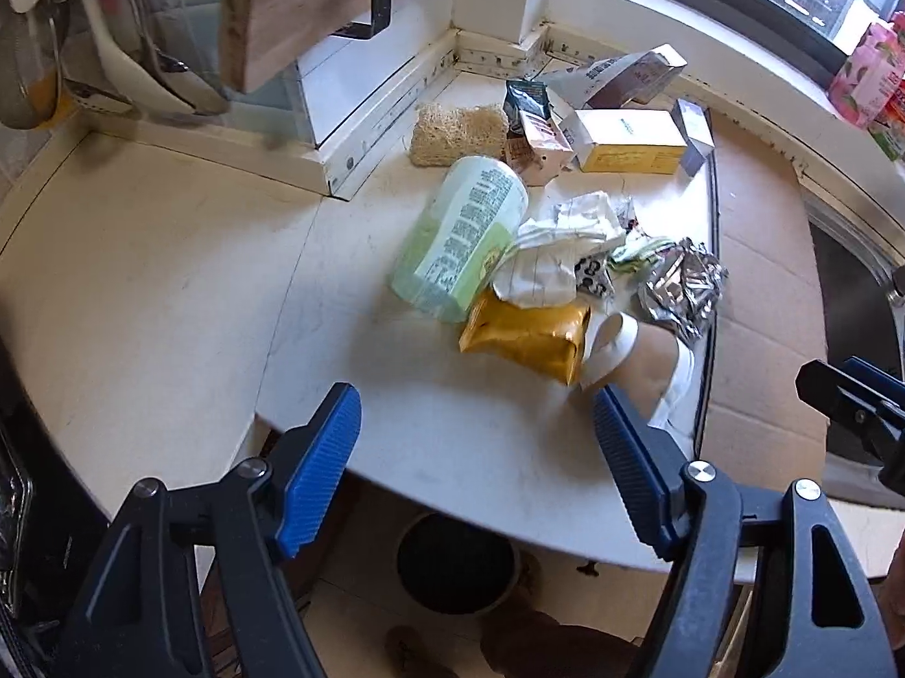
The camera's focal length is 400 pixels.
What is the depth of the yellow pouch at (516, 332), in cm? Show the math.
Real size ≈ 7.7 cm
Edge pixels: (465, 322), (584, 346)
Size in the image = sqrt((584 - 465)^2 + (346 - 322)^2) = 121 px
Distance from the camera = focal length * real size / size in the image = 400 * 7.7 / 121 = 25.5 cm
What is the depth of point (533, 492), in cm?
22.8
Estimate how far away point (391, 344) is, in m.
0.269
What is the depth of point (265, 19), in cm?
13.6
